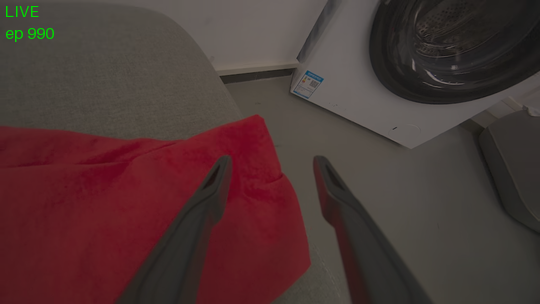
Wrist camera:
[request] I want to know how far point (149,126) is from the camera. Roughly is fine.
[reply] Roughly 17cm.
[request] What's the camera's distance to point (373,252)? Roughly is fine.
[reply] The camera is 6cm from point (373,252).
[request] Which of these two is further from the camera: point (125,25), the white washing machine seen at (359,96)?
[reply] My answer is the white washing machine seen at (359,96).
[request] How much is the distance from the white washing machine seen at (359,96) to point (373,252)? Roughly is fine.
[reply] 72cm or so.
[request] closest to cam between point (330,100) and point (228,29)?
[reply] Pretty sure it's point (228,29).
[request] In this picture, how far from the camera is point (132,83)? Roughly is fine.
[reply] Around 18cm.
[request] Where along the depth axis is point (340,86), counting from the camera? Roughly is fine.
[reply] It's roughly 68cm from the lens.
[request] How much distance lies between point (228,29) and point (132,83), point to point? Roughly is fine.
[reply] Looks like 45cm.
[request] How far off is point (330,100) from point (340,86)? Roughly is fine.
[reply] They're about 7cm apart.
